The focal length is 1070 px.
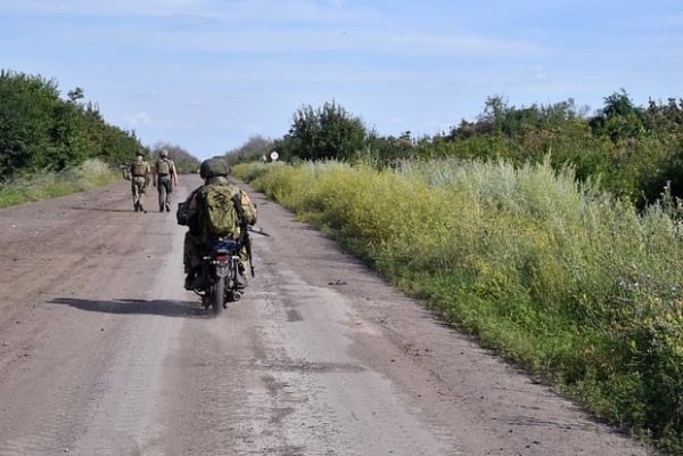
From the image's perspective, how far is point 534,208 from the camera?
18.1 metres

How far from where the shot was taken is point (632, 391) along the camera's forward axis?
28.0 ft

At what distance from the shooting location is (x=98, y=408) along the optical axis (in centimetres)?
774

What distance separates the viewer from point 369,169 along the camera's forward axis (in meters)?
30.2

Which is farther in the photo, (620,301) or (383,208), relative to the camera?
(383,208)

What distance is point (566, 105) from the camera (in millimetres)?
56938

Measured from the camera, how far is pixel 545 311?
12.4m

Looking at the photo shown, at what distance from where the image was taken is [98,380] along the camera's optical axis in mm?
8680

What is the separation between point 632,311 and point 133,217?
68.0 feet

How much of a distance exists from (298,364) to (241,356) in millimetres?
624

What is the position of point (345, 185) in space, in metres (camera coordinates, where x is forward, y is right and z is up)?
(28.47, 0.11, 1.13)

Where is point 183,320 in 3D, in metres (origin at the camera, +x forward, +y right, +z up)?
(11.79, -1.73, -1.02)

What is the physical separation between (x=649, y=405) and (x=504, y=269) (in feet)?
19.6

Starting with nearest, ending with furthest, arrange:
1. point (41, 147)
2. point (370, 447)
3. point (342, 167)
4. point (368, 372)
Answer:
point (370, 447), point (368, 372), point (342, 167), point (41, 147)

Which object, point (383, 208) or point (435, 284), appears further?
point (383, 208)

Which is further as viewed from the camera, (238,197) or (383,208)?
(383,208)

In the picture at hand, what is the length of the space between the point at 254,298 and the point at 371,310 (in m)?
1.63

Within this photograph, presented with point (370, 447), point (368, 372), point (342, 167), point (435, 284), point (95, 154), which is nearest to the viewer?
point (370, 447)

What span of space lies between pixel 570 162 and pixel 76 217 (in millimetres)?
13778

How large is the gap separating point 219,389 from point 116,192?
42.9m

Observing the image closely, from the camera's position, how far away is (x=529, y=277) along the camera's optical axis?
13641mm

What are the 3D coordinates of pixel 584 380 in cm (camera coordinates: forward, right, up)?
(920, 209, -131)

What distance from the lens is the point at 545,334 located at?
37.2ft
